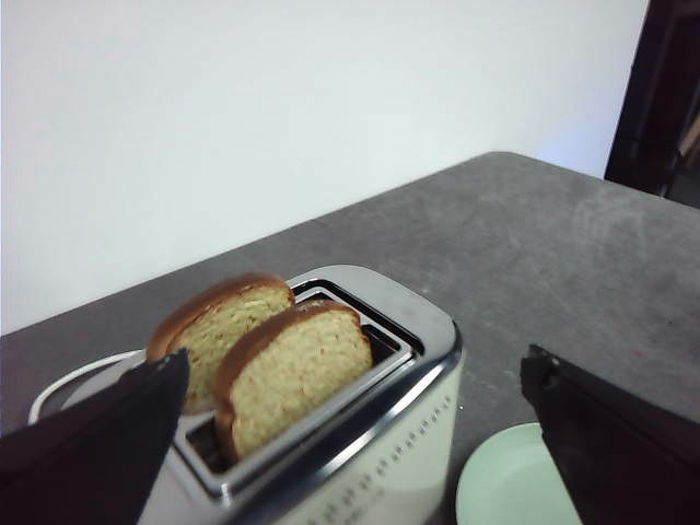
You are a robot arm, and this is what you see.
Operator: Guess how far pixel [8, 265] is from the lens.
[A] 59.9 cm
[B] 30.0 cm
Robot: A
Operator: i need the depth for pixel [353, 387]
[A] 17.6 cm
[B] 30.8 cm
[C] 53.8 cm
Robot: B
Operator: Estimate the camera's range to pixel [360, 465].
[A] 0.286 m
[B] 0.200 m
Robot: A
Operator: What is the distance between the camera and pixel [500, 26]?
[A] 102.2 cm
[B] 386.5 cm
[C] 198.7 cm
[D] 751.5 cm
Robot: A
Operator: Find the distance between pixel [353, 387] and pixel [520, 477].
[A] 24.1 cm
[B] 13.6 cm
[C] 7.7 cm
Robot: A
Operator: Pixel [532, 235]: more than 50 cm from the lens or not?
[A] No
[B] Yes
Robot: B
